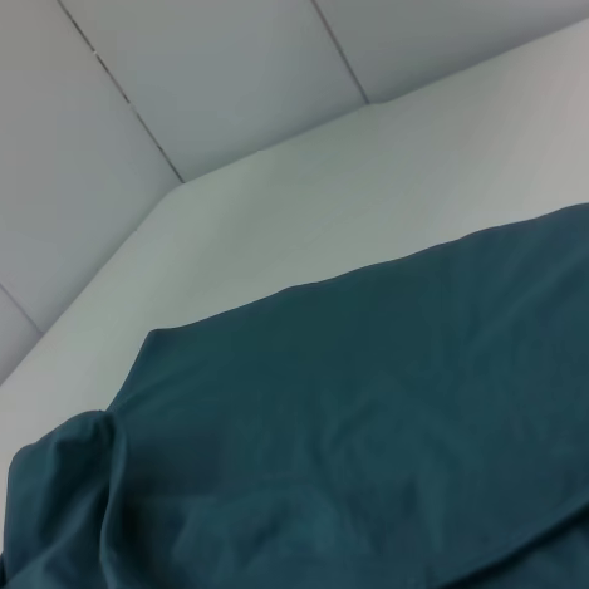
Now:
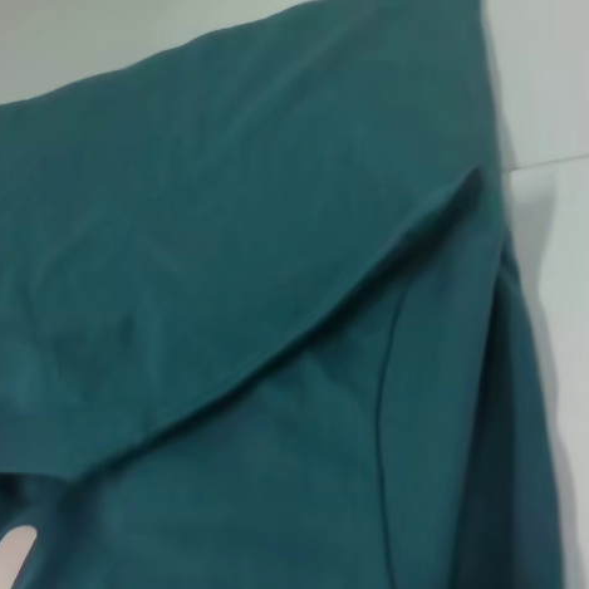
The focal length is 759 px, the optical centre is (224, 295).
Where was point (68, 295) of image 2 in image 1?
[356, 457]
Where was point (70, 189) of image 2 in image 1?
[356, 363]
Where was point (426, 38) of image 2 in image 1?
out of view
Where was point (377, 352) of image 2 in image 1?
out of view
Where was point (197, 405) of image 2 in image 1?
[475, 567]
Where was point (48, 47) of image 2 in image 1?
[334, 236]
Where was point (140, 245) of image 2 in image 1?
[419, 418]
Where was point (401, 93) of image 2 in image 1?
out of view
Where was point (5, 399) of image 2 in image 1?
[306, 542]
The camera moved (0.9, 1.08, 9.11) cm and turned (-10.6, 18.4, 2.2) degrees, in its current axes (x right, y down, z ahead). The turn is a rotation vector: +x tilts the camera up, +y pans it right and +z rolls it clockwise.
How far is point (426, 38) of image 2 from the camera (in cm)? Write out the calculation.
Same point in image 1: out of view, so can't triangulate
Estimated depth ≈ 41.5 cm
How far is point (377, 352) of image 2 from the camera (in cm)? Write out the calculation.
Same point in image 1: out of view, so can't triangulate
Estimated depth ≈ 28.6 cm
